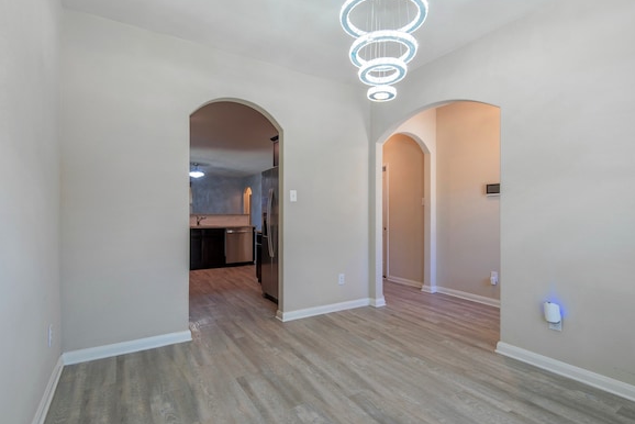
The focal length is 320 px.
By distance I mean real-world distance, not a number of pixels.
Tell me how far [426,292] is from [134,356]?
389 cm

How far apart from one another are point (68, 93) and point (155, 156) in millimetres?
777

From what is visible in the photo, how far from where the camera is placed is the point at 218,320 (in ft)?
11.8

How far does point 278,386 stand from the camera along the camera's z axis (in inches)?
88.2

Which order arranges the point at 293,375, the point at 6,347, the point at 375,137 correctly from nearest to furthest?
the point at 6,347, the point at 293,375, the point at 375,137

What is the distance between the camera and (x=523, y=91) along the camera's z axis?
2.69m

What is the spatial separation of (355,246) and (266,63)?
7.93 ft

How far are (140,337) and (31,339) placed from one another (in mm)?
1207

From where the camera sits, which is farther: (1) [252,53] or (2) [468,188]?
(2) [468,188]

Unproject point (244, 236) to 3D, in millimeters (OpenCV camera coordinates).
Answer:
(-1770, 599, 7774)

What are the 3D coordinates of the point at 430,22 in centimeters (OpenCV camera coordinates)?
(96, -162, 277)

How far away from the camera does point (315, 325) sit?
3.46m

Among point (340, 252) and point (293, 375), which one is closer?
point (293, 375)

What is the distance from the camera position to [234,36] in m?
3.00

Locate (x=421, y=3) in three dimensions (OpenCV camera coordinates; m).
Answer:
(0.53, -1.06, 1.65)

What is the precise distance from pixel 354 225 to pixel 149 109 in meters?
2.60

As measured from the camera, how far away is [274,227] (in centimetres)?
408

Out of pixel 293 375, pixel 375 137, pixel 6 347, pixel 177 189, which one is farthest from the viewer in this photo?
pixel 375 137

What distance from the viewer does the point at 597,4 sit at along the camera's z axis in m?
2.29

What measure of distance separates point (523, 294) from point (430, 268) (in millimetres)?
2271

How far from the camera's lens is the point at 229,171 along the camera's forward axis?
10.4 m

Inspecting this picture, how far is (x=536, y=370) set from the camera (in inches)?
97.7

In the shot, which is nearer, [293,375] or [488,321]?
[293,375]
